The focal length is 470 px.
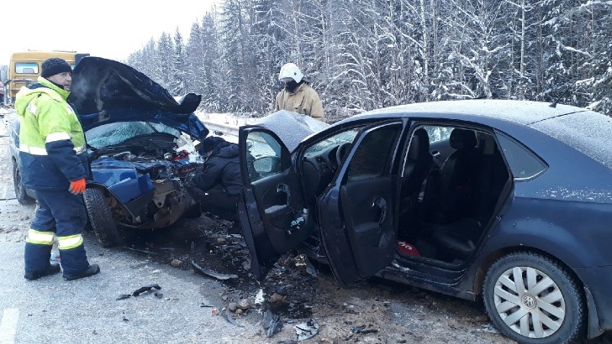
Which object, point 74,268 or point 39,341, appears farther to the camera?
point 74,268

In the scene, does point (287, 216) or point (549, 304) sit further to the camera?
point (287, 216)

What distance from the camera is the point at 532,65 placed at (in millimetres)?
20525

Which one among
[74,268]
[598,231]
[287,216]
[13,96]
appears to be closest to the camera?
[598,231]

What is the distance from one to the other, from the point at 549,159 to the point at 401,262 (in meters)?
1.27

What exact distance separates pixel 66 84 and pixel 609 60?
17124 mm

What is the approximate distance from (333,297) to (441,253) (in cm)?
95

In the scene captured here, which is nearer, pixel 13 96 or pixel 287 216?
pixel 287 216

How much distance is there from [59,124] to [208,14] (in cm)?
5116

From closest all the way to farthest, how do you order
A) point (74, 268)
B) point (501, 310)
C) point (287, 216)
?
point (501, 310) → point (287, 216) → point (74, 268)

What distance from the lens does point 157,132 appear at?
660 centimetres

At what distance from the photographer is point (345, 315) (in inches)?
139

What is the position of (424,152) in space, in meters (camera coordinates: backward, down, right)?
(-4.01, -0.17, 1.00)

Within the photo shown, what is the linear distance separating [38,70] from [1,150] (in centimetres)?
714

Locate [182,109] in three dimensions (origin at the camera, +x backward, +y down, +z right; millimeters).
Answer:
(-6585, -869, -1709)

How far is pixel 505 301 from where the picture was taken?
3050mm

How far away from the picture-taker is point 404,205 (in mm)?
4075

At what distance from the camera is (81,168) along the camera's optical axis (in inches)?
172

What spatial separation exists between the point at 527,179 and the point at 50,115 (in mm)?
3963

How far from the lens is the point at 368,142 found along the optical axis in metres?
3.43

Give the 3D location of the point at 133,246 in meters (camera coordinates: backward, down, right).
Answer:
(-5.44, 0.85, -1.98)

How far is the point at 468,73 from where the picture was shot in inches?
816

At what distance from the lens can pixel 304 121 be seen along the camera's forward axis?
5.74 meters
